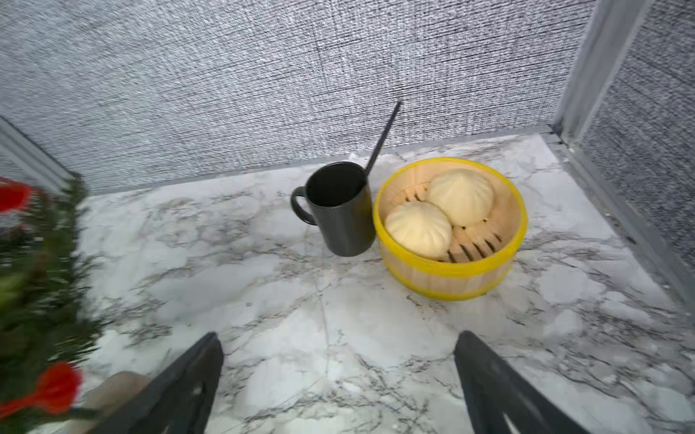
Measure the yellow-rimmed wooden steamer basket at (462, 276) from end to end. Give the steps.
Real span ≈ 17.1 cm
Endpoints: (417, 292), (474, 162)
Apparent span = √((474 − 417)² + (292 − 162)²) = 142 px
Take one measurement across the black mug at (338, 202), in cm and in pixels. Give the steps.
Real span ≈ 11.9 cm
Endpoints: (313, 173), (372, 241)
Apparent span = √((372 − 313)² + (241 − 173)²) = 90 px
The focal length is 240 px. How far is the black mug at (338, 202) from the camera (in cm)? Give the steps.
Depth = focal length × real span ÷ apparent span = 240 × 11.9 ÷ 90 = 31.7 cm
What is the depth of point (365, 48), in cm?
37.4
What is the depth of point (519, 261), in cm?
28.6
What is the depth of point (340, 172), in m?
0.330
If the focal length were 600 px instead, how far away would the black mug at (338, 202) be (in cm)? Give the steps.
Depth = focal length × real span ÷ apparent span = 600 × 11.9 ÷ 90 = 79.3 cm
